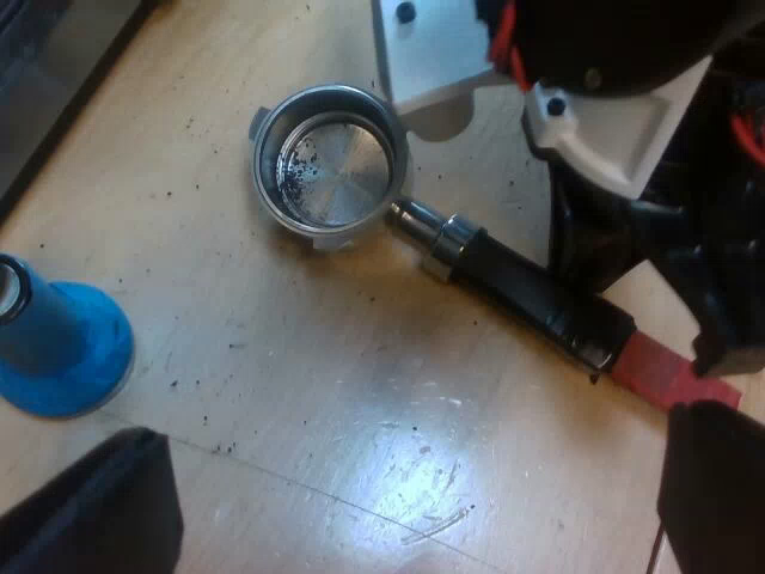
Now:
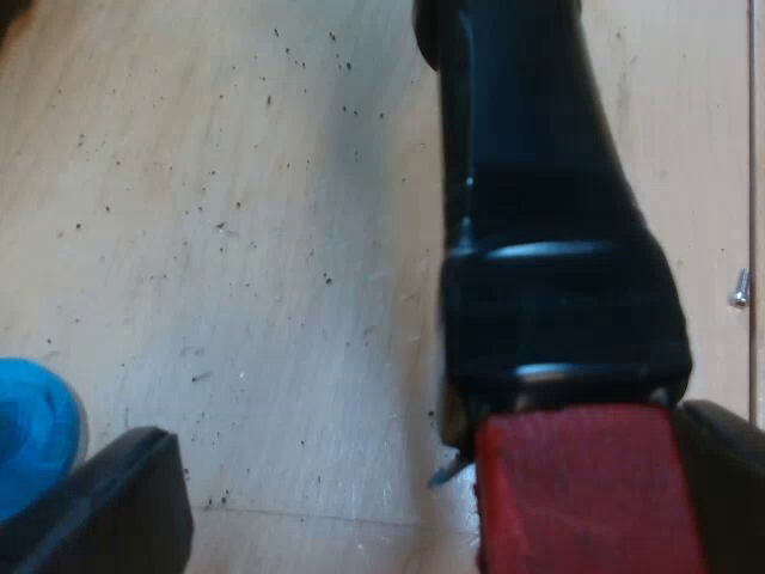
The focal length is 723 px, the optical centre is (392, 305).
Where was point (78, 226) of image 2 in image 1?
[169, 193]
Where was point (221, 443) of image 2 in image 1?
[240, 403]
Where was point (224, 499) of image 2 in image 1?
[230, 449]
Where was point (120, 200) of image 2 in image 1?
[209, 182]
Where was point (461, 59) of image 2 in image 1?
moved
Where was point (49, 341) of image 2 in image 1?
[120, 281]
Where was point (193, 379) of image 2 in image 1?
[230, 346]
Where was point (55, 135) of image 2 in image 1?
[169, 113]
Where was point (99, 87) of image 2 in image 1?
[216, 84]
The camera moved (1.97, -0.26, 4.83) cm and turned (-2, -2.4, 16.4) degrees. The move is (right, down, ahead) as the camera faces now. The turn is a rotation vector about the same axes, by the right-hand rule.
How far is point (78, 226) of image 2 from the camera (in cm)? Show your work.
Same point in image 1: (169, 193)
Lens distortion: small
Corrected for the turn = (169, 193) rotated by (2, 2.4, -16.4) degrees = (175, 232)
Disparity in x = 175 - 78 = 97 px
Pixels from centre = 175 - 392 = -217 px
Depth = (focal length * move right - pixels from centre * move ahead) / disparity = (723 * 1.97 - (-217) * 4.83) / 97 = (1424.31 - (-1048.11)) / 97 = 2472.42 / 97 = 25.5 cm
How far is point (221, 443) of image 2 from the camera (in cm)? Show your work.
Same point in image 1: (240, 403)
Lens distortion: small
Corrected for the turn = (240, 403) rotated by (2, 2.4, -16.4) degrees = (301, 411)
Disparity in x = 301 - 221 = 80 px
Pixels from centre = 301 - 392 = -91 px
Depth = (focal length * move right - pixels from centre * move ahead) / disparity = (723 * 1.97 - (-91) * 4.83) / 80 = (1424.31 - (-439.53)) / 80 = 1863.84 / 80 = 23.3 cm
